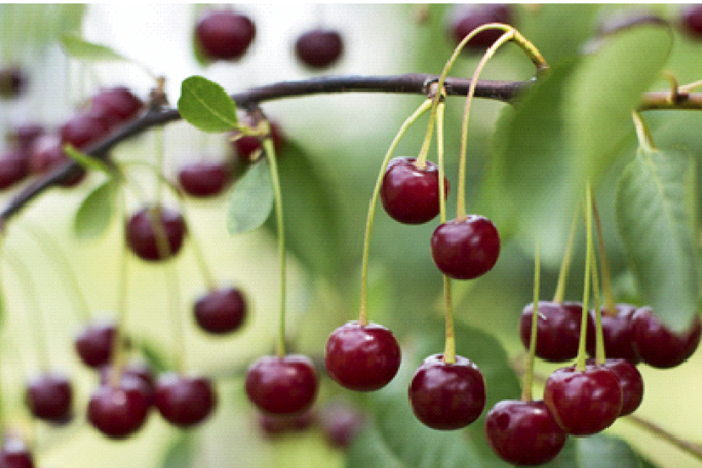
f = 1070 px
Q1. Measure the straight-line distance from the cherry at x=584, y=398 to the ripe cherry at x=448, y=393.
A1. A string stretched from the cherry at x=584, y=398 to the ripe cherry at x=448, y=393 would measure 32 mm.

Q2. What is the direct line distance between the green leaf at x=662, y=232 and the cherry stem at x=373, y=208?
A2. The Euclidean distance from the green leaf at x=662, y=232 to the cherry stem at x=373, y=208 measures 71 mm.

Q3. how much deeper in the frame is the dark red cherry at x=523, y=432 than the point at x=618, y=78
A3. Along the optical axis, the dark red cherry at x=523, y=432 is offset behind the point at x=618, y=78 by 58 mm.

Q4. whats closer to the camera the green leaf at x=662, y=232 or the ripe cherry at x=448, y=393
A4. Depth-wise, of the green leaf at x=662, y=232 and the ripe cherry at x=448, y=393, the nearer is the green leaf.

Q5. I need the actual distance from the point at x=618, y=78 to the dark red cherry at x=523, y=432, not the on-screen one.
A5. A straight line from the point at x=618, y=78 to the dark red cherry at x=523, y=432 would be 95 mm long.

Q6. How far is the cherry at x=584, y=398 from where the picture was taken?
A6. Looking through the camera, the cherry at x=584, y=398 is about 247 mm away.

